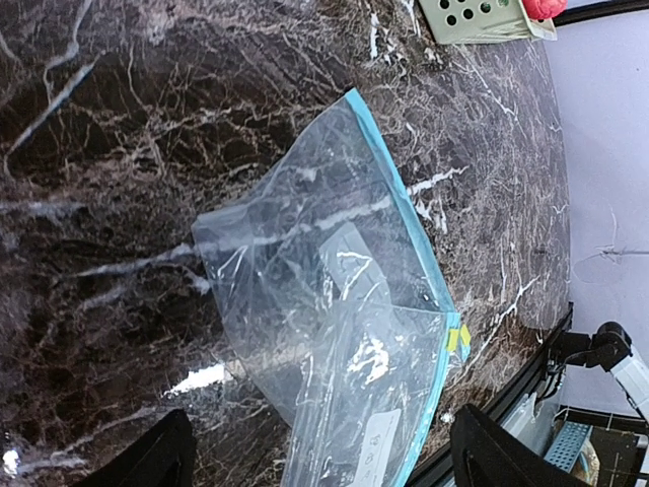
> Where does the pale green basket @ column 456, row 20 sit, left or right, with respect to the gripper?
Right.
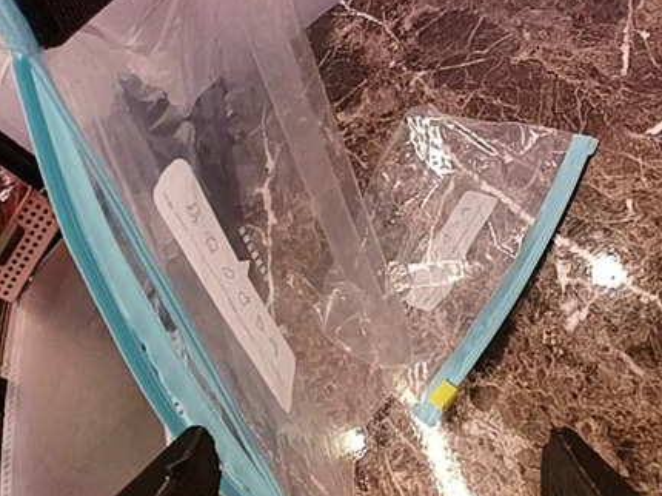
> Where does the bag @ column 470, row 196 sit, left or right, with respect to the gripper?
Right.
